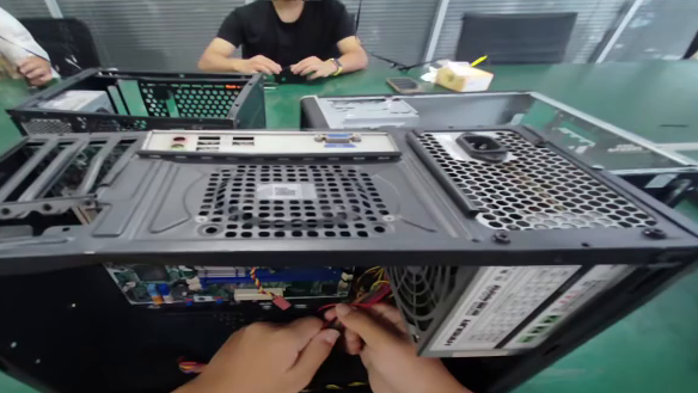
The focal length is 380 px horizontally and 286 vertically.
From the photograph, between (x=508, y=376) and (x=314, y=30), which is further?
(x=314, y=30)

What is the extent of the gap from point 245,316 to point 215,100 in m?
0.603

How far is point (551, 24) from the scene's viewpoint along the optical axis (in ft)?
5.883

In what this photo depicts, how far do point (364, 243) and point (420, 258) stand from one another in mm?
24

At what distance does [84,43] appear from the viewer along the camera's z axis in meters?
1.679

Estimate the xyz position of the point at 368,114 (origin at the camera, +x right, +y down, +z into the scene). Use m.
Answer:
(0.023, -0.158, 0.625)

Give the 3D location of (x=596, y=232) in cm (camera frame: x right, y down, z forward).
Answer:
(10.3, 2.2, 17.9)

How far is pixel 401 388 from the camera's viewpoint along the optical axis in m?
0.268

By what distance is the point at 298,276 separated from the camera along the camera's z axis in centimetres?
36.1

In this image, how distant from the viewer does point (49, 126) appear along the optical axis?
55.2 centimetres

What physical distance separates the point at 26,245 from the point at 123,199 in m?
0.049

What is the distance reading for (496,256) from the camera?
0.161m

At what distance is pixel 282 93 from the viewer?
127.7cm

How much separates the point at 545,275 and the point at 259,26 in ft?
5.207

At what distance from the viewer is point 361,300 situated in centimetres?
32.8

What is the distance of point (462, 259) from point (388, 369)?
0.183 m

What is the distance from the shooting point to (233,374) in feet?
0.813

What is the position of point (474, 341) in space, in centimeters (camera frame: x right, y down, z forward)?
(7.7, 11.9, 23.1)

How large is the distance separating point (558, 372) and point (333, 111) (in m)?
0.522
